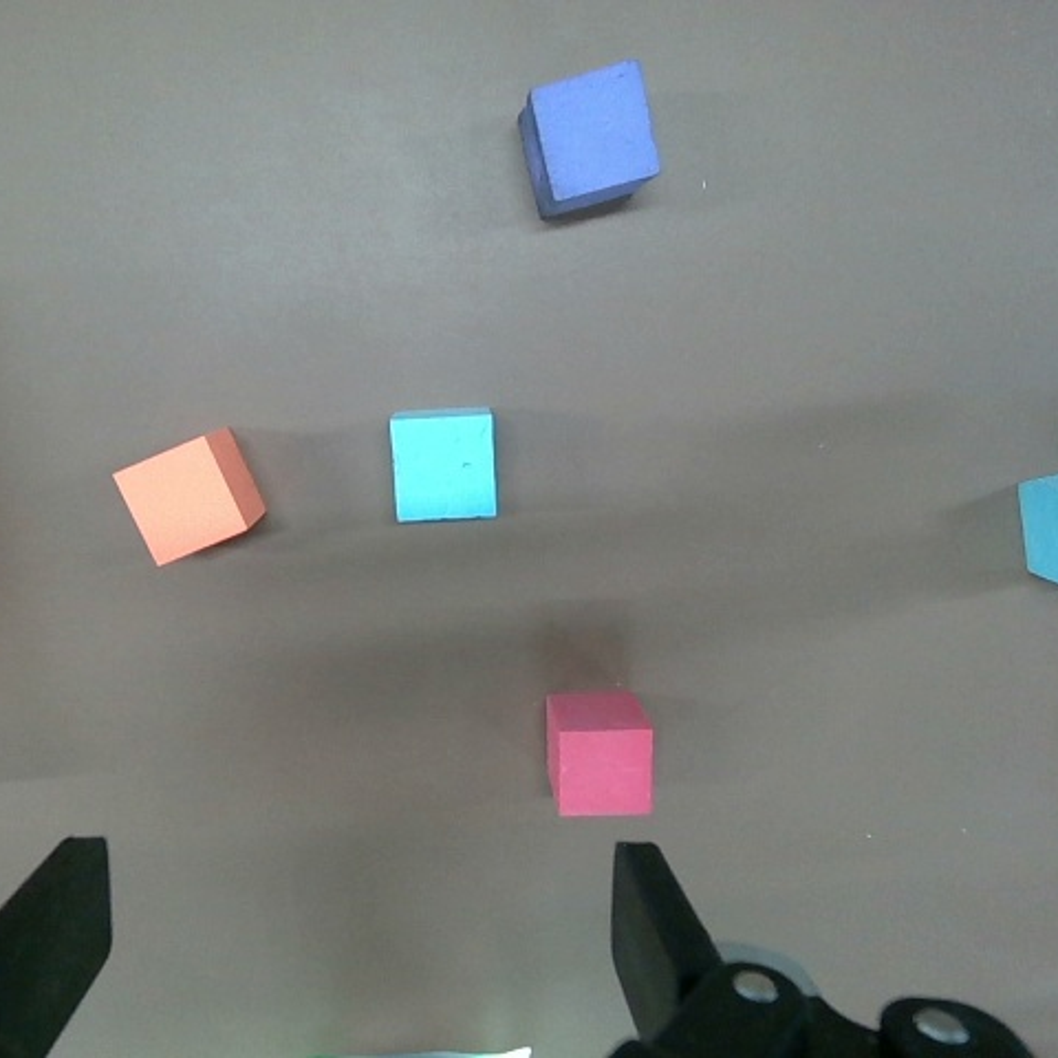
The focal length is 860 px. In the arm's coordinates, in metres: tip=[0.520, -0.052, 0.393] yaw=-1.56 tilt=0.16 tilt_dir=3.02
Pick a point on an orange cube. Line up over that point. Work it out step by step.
Orange cube: pixel (195, 497)
Going straight down, the gripper lands at: (413, 499)
Offset right in the picture ≈ -0.127 m
Offset up in the picture ≈ 0.004 m
Picture right, in the arm's axes = (cos(yaw), sin(yaw)) = (cos(-1.56), sin(-1.56)) = (0.011, -1.000)
Picture up, in the arm's axes = (-sin(yaw), cos(yaw)) = (1.000, 0.011)
Move = offset right × picture right + offset up × picture up = -0.127 × (0.011, -1.000) + 0.004 × (1.000, 0.011) = (0.003, 0.127) m
Goal = tip + move = (0.520, -0.052) + (0.003, 0.127) = (0.523, 0.075) m
Length of the move = √(0.003² + 0.127²) = 0.127 m
Lined up to begin with (within 0.02 m)? 0.127 ≥ 0.02, so no
